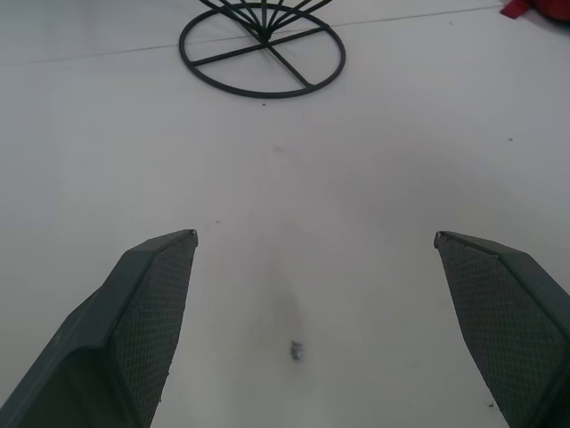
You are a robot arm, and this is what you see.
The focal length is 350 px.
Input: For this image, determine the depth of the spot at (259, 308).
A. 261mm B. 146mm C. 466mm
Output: B
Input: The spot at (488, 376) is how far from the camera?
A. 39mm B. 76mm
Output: B
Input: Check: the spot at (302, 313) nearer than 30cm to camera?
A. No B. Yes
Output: B
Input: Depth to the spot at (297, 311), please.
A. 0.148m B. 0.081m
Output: A
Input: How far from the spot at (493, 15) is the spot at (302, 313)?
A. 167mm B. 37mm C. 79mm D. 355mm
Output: D
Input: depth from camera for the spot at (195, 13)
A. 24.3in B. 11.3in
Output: B
